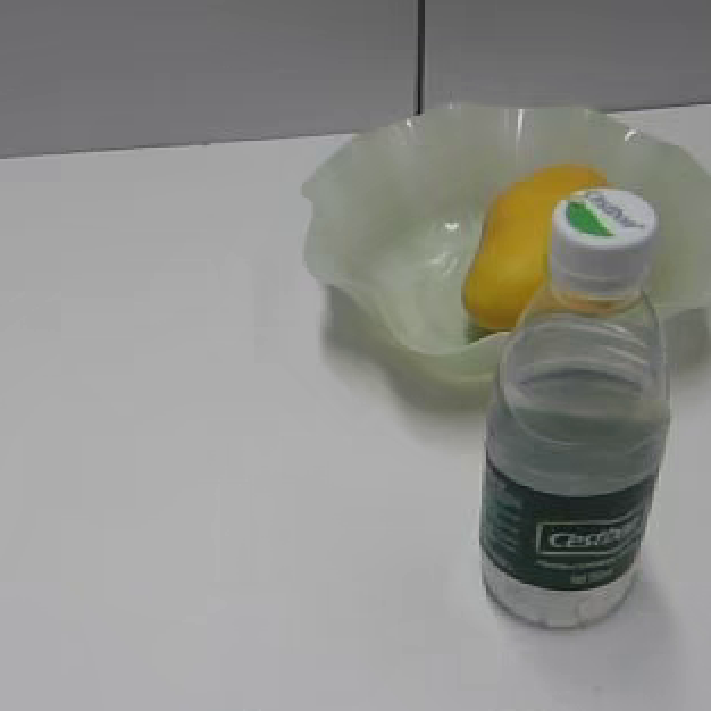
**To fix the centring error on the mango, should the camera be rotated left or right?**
right

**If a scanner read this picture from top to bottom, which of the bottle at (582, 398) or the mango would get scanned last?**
the bottle

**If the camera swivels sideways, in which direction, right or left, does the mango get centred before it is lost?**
right

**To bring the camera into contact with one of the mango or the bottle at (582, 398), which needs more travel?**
the mango

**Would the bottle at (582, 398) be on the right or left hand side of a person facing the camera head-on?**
left

